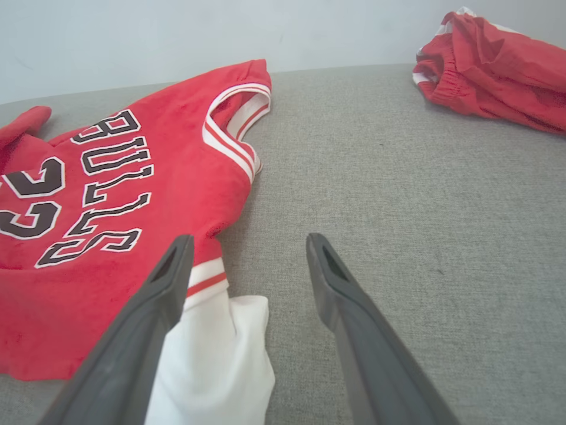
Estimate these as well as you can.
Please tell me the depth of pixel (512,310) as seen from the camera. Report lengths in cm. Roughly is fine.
15 cm.
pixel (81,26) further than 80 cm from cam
No.
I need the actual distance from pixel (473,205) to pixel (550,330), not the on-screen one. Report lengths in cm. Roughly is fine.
8 cm.
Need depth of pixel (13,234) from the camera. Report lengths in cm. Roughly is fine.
19 cm.
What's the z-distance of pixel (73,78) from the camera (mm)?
572 mm.
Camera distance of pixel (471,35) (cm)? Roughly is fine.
25 cm.
